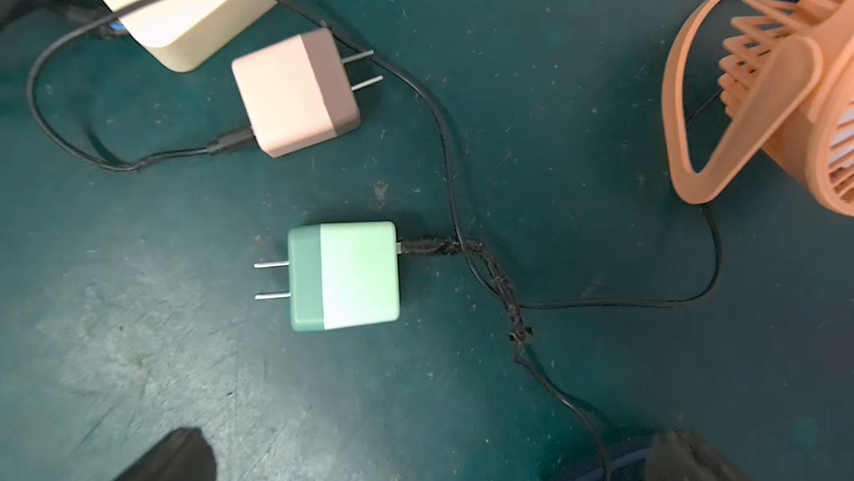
**Question:** If you cropped rows off the top of the photo one at a time, which of the green plug located at (344, 275) or the pink plug located at (294, 95) would disappear first?
A) the green plug B) the pink plug
**Answer:** B

**Question:** Compared with the green plug located at (344, 275), does the pink plug located at (294, 95) have more room between it and the photo's bottom edge?
A) no B) yes
**Answer:** B

